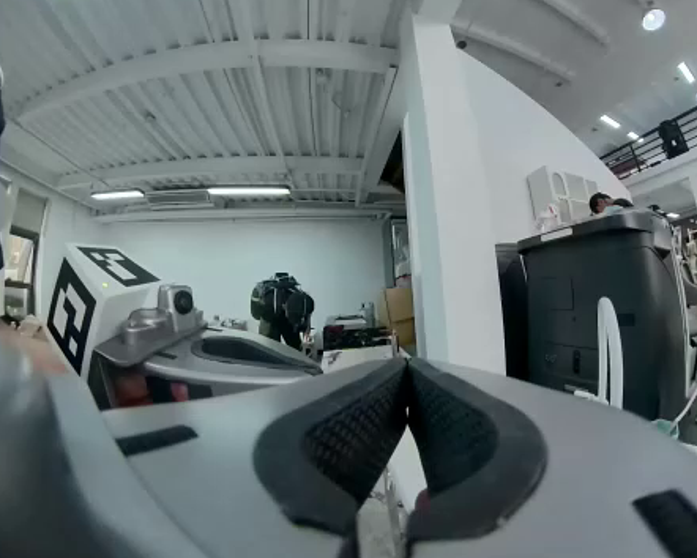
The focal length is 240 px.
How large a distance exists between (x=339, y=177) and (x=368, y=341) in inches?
96.79

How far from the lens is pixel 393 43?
3.970ft

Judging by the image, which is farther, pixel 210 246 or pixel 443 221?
pixel 210 246

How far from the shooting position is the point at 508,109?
184.4 cm

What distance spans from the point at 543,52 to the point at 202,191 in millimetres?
6864

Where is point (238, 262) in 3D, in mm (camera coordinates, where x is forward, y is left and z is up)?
(3857, 1773, 229)

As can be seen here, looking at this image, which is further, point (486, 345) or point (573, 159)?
point (573, 159)

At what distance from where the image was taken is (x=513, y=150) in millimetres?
1811

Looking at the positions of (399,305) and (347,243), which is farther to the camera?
(347,243)

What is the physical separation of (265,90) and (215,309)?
3263 mm

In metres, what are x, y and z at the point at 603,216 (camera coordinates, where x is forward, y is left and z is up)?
(0.418, -0.716, 0.153)

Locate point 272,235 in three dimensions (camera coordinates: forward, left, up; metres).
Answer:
(3.890, 1.258, 0.675)

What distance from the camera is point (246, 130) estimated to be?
2.331 m

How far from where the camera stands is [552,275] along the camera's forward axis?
0.666 metres

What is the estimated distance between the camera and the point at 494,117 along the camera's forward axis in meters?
1.818

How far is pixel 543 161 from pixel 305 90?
102.19 inches

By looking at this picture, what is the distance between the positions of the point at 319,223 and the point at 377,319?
7.389 ft

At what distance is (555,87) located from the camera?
10.044 ft

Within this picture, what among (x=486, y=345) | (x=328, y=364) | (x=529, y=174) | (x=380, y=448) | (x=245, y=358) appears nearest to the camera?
(x=380, y=448)

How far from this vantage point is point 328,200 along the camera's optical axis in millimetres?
3918

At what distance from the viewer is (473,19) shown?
2.202 metres

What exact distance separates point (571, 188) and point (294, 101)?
2.932 m

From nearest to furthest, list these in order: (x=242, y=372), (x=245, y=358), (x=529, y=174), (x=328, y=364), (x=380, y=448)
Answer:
(x=380, y=448), (x=242, y=372), (x=245, y=358), (x=328, y=364), (x=529, y=174)
